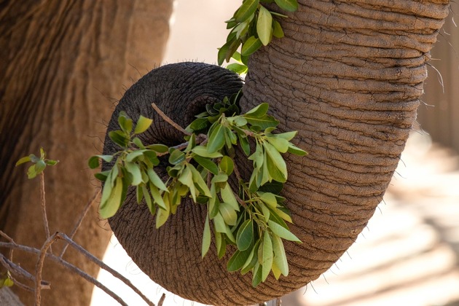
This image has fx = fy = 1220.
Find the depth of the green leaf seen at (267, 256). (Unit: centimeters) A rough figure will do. Around 168 cm.
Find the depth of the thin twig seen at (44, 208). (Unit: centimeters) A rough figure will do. Around 219 cm.
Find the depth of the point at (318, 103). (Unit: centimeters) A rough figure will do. Around 172 cm.
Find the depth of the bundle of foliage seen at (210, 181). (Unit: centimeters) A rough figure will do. Around 170 cm.
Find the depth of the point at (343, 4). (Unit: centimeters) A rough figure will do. Around 170 cm.
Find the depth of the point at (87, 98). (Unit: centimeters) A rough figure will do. Around 280 cm.
